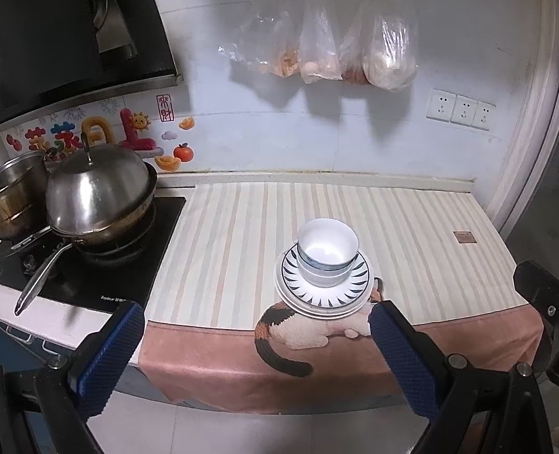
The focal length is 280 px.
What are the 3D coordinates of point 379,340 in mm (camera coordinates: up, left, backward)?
(-48, -44, -107)

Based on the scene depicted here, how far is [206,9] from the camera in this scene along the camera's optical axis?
480mm

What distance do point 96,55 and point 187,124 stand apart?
36.2cm

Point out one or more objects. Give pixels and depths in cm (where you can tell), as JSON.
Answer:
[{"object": "black cooktop", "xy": [118, 272], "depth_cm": 57.3}, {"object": "lidded steel wok", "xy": [100, 195], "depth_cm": 47.9}, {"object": "striped counter cloth", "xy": [236, 240], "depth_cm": 66.7}, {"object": "black range hood", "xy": [37, 28]}, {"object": "steel pot", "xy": [8, 195]}]

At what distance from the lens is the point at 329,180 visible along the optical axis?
82.7 cm

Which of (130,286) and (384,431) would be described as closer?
(130,286)

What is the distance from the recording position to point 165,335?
0.476 m

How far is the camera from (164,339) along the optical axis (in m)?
0.470

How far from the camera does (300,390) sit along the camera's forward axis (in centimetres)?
45.4

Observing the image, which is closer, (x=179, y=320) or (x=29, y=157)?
(x=179, y=320)

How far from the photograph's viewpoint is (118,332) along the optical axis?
85mm

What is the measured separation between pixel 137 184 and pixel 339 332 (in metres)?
0.523

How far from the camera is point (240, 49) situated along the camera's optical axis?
49.7cm

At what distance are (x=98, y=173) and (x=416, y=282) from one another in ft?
2.424

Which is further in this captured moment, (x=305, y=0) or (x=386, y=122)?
(x=386, y=122)

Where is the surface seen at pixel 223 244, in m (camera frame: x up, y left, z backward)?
(-0.042, 0.135, -0.657)

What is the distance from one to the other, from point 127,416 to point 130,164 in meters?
1.115

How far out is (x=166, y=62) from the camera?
49.6cm
